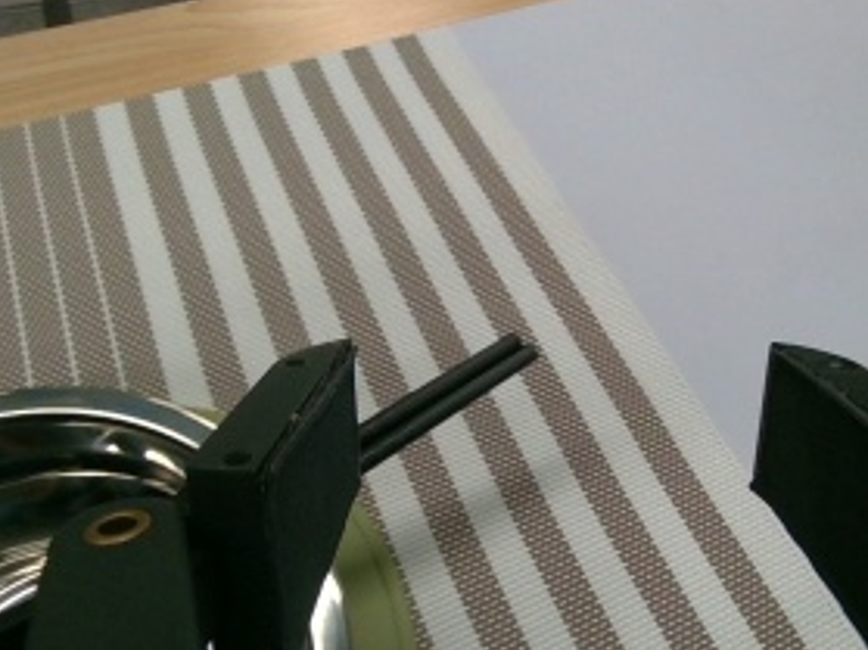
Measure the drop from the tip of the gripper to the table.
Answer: roughly 0.091 m
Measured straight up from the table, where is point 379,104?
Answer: roughly 0.000 m
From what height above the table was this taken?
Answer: roughly 0.192 m
